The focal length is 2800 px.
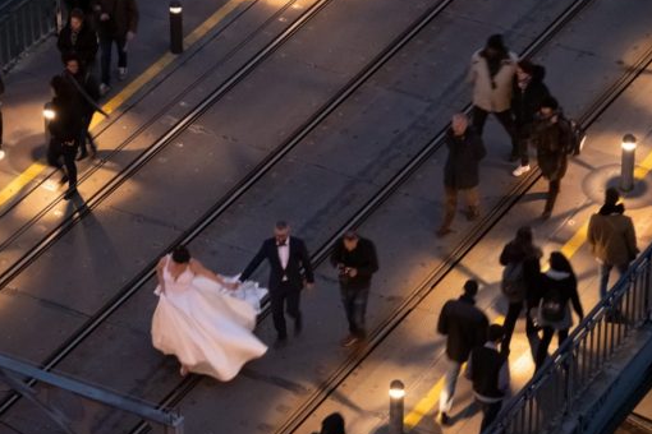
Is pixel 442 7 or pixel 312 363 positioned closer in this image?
pixel 312 363

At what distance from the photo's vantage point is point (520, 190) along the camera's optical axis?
33.2m

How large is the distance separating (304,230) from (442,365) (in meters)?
3.07

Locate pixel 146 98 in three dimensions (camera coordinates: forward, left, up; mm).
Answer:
(35182, 2259, 1487)

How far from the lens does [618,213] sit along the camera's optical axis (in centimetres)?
3024

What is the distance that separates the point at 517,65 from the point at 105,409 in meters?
6.50

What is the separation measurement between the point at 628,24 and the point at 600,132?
8.53 ft

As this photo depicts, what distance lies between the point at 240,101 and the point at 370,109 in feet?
5.35

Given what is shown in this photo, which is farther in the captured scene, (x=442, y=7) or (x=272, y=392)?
(x=442, y=7)

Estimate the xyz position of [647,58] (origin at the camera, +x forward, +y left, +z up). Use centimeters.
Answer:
(3565, -410, 203)

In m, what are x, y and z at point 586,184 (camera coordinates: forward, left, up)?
(33.27, -3.09, 0.39)

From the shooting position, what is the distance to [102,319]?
31416 millimetres

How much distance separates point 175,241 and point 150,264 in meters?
0.57

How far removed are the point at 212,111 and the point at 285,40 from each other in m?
1.90

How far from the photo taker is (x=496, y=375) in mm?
28420

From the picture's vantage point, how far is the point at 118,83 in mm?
35494

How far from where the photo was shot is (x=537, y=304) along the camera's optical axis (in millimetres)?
29457

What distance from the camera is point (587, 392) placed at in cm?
2940

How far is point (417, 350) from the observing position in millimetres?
30765

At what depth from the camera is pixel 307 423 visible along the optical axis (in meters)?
29.9
